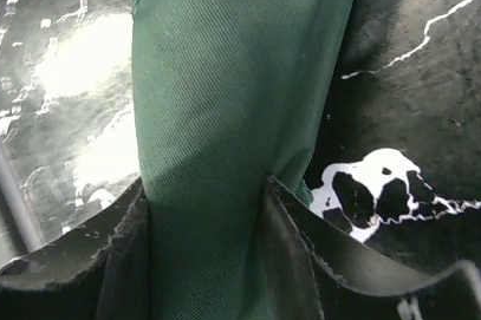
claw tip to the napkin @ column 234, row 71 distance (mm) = 51
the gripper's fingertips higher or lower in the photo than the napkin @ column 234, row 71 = lower
